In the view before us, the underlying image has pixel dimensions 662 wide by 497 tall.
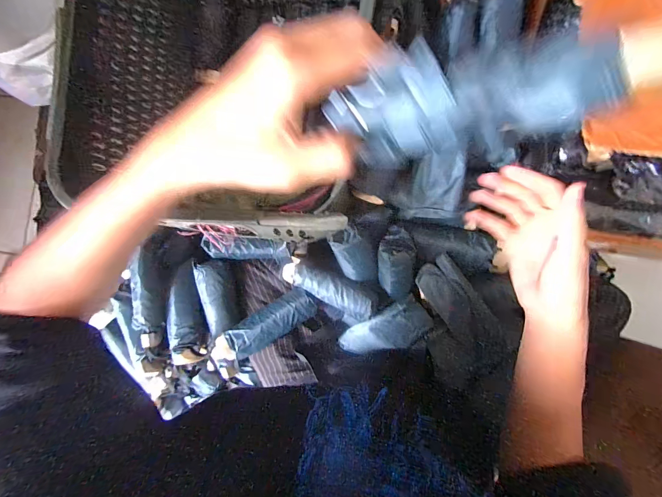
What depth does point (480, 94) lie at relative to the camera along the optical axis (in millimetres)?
143

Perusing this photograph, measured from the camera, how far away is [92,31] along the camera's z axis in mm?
445

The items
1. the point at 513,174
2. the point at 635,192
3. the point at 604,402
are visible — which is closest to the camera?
the point at 513,174

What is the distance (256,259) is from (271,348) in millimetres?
162

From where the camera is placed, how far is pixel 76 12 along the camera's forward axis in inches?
16.55

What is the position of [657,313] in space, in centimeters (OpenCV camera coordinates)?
(62.1, 12.4, 60.5)

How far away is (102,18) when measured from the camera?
0.459 metres

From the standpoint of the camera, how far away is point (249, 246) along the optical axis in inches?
22.34

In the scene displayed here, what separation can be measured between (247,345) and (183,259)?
0.620ft

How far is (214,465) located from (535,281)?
0.406 meters

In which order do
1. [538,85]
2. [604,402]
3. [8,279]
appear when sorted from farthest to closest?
1. [604,402]
2. [8,279]
3. [538,85]

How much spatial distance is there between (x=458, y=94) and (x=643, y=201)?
41.7 centimetres

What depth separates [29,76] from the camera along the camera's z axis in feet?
1.733

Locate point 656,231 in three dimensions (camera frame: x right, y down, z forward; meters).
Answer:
(0.425, -0.022, 0.415)

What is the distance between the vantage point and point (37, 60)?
1.713 feet

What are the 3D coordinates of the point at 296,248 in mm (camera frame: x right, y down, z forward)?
(-62, 0, 576)

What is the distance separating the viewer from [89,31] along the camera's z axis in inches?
17.37

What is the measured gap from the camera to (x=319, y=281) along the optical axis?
55.0 centimetres

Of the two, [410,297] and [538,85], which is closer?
[538,85]

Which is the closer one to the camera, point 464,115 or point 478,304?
point 464,115

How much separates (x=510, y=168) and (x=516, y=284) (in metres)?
0.116

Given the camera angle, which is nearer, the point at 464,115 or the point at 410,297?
the point at 464,115

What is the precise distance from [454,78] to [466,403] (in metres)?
0.484
